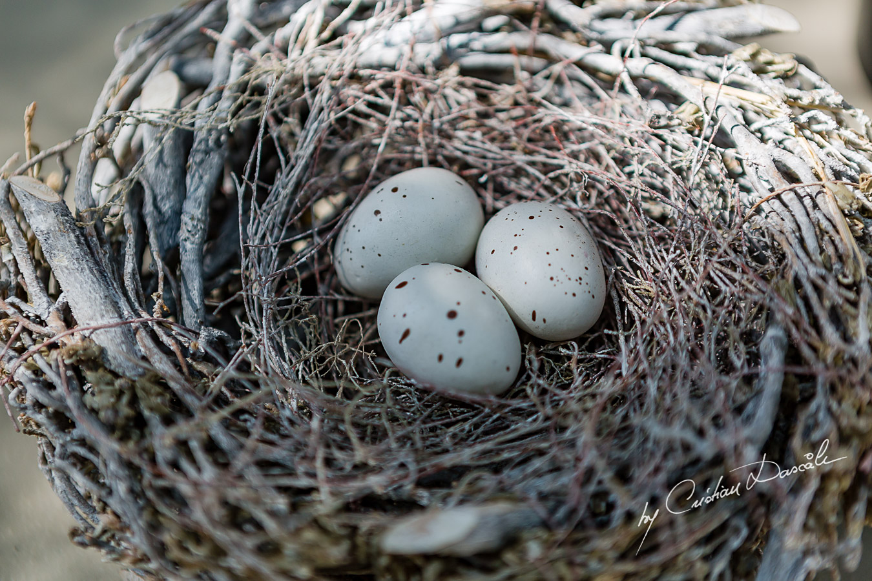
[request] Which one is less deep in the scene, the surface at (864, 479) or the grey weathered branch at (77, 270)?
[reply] the surface at (864, 479)
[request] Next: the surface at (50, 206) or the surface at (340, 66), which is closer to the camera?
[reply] the surface at (50, 206)
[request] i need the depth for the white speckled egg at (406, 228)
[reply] 13.1 cm
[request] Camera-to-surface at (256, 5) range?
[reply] 14.0 cm
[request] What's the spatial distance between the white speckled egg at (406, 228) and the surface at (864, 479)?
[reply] 9.0 cm
